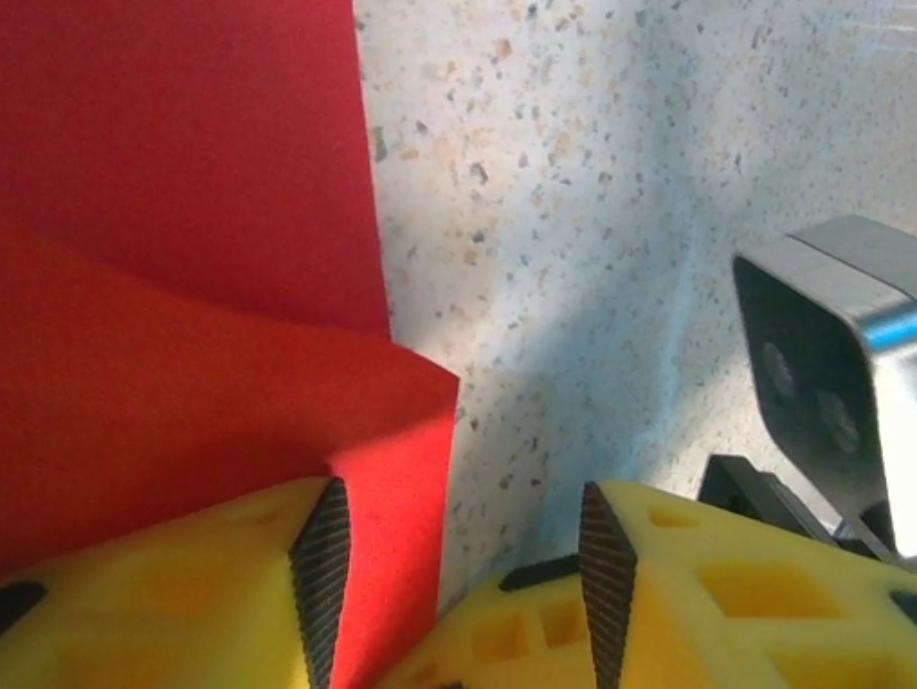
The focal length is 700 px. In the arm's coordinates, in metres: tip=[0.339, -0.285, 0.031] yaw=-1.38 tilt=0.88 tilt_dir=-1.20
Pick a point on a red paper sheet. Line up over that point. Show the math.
Red paper sheet: at (123, 67)
Where the gripper would land: (387, 469)
Offset right in the picture ~ -0.029 m
Offset up in the picture ~ 0.059 m
Picture right, in the arm's axes = (cos(yaw), sin(yaw)) = (cos(-1.38), sin(-1.38)) = (0.190, -0.982)
Picture up, in the arm's axes = (-sin(yaw), cos(yaw)) = (0.982, 0.190)
Move = offset right * picture right + offset up * picture up = -0.029 * (0.190, -0.982) + 0.059 * (0.982, 0.190) = (0.052, 0.040) m
Goal = tip + move = (0.339, -0.285) + (0.052, 0.040) = (0.391, -0.245) m
Distance to move = sqrt(0.052**2 + 0.040**2) = 0.066 m
Lined up before the move (within 0.02 m)? 0.066 >= 0.02, so no
